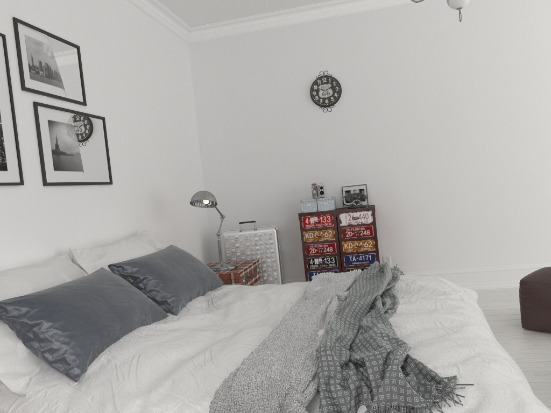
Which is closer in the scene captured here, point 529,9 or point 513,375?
point 513,375

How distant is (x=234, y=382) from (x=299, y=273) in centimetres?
350

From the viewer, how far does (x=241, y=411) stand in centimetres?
154

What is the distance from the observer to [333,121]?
495 cm

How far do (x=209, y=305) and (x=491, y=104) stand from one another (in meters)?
3.42

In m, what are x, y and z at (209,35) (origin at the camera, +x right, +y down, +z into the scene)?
(-0.72, -1.85, 5.16)

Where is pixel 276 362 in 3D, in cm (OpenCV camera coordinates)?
(0, 56, 170)

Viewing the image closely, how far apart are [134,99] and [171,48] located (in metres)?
1.11

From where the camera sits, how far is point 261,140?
5120 millimetres

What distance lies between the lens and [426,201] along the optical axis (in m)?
4.80

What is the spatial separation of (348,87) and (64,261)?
3351 mm

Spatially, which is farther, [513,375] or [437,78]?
[437,78]

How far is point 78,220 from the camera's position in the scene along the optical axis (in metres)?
3.05

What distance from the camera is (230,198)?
5230mm

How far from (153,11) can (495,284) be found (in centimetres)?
418

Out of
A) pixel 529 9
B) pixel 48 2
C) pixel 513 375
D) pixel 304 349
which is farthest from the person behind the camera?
pixel 529 9

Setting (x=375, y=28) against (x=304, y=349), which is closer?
(x=304, y=349)

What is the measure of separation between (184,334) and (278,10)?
12.3 feet

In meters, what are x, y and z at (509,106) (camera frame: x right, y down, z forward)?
(2.25, -0.96, 4.59)

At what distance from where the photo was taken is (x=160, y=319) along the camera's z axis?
2.51 metres

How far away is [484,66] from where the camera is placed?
4.62 m

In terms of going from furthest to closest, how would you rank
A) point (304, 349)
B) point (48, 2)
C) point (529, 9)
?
point (529, 9) > point (48, 2) > point (304, 349)

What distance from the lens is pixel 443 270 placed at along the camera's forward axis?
15.7 feet
